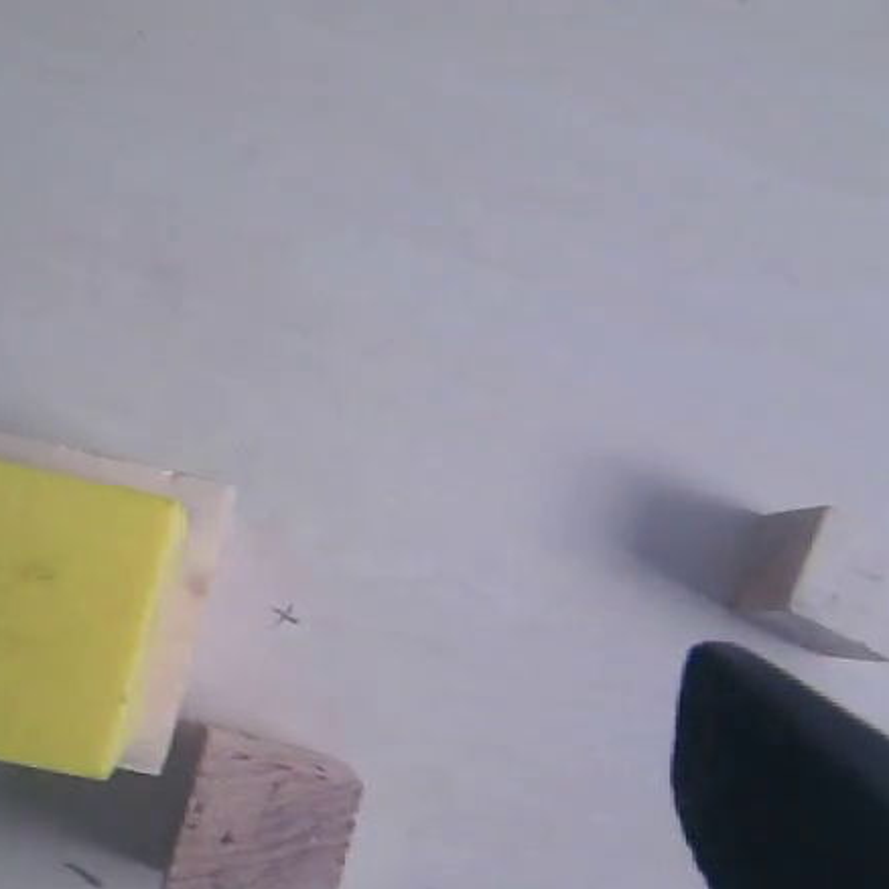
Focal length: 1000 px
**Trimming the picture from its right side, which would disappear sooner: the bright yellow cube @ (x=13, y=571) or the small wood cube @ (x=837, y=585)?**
The small wood cube.

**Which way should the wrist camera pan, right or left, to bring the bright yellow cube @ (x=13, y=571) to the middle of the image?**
Left.

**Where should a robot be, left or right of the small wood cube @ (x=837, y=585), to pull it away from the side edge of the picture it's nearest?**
Left.

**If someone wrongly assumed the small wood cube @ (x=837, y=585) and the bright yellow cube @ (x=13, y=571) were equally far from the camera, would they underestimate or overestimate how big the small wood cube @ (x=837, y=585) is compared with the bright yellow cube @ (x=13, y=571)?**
Underestimate.

